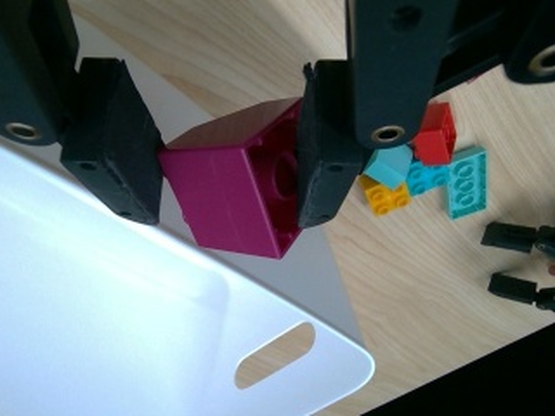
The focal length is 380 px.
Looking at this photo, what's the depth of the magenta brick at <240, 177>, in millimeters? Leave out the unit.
89
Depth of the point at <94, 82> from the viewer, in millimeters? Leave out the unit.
75
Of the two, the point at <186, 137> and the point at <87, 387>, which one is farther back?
point at <87, 387>
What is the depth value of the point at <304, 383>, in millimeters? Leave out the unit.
247
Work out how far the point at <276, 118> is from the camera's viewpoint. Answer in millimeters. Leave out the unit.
94
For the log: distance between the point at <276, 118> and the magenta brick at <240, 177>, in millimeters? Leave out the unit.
18
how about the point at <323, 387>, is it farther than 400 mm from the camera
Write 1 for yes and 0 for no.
0
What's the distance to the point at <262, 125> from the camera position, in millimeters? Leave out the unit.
92
